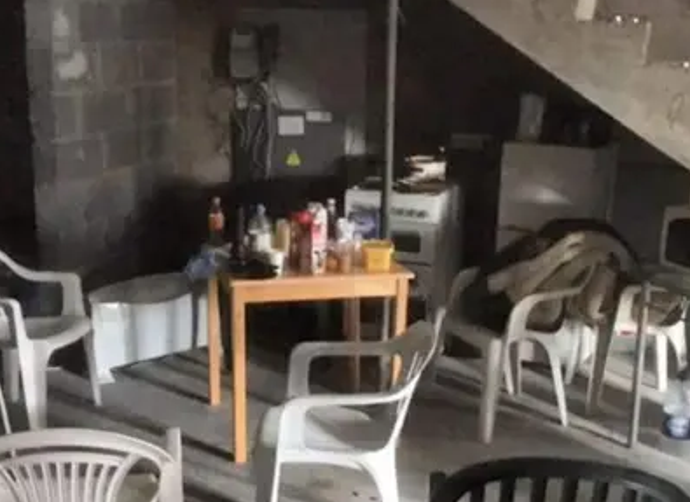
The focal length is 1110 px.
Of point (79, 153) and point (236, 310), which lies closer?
point (236, 310)

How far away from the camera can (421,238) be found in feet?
15.8

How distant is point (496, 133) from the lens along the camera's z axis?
217 inches

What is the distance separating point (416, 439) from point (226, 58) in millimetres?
2452

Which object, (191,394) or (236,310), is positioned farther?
(191,394)

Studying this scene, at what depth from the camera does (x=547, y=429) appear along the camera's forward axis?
4097 millimetres

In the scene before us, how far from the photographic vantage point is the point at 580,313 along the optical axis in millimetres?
4059

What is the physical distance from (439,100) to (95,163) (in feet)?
5.71

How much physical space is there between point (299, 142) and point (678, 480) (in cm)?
267

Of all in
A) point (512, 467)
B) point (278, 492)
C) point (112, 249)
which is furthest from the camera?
point (112, 249)

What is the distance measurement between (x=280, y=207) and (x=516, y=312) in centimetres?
194

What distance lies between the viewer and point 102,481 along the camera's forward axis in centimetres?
236

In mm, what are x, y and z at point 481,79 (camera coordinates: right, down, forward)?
(670, -840, 5475)

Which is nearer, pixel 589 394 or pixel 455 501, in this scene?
pixel 455 501

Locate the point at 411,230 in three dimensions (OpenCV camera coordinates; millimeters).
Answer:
(289, -91, 4820)

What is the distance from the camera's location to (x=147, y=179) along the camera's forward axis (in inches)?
212

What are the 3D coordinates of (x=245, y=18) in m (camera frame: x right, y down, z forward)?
(-0.49, -1.14, 5.53)

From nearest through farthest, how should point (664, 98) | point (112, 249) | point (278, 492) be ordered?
point (278, 492) < point (664, 98) < point (112, 249)

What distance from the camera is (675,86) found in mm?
4105

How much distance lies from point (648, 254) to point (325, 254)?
2090 millimetres

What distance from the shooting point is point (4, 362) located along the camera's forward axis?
4195 millimetres

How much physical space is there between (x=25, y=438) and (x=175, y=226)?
344 cm

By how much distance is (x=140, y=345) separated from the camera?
4.59 metres
